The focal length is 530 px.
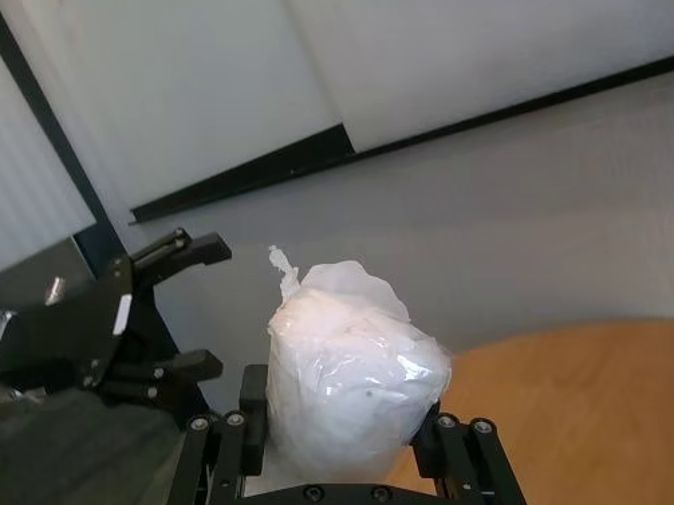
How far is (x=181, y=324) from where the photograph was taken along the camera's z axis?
2.233m

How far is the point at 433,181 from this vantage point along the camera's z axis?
685 mm

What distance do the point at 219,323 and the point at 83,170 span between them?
2.610ft

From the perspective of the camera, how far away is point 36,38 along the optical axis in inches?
63.02

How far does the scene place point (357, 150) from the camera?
739 millimetres

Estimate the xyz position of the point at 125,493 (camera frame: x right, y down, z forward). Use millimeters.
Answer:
(-940, 1073, 2289)

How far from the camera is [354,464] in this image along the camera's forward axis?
0.137 meters

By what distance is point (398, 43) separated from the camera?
1.925ft

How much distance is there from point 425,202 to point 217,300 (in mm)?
1085

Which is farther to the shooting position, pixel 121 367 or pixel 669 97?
pixel 669 97

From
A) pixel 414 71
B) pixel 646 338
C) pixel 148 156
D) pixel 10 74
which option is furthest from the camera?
pixel 10 74

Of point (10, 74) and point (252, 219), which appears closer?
point (252, 219)

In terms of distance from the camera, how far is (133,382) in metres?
0.262

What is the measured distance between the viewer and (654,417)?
427 millimetres

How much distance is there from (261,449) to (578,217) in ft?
1.661

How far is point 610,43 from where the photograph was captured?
1.429 feet

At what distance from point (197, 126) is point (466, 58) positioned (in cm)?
69.0

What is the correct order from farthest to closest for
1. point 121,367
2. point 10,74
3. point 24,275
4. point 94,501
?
point 94,501 → point 24,275 → point 10,74 → point 121,367

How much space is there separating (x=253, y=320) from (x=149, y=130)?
583mm

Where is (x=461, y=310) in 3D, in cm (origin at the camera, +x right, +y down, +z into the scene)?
(17.8, 8.3, 77.5)

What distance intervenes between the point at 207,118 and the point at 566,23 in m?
0.737

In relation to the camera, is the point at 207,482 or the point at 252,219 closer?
the point at 207,482

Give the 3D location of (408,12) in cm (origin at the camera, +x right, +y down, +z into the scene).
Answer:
(7.4, -25.3, 55.8)
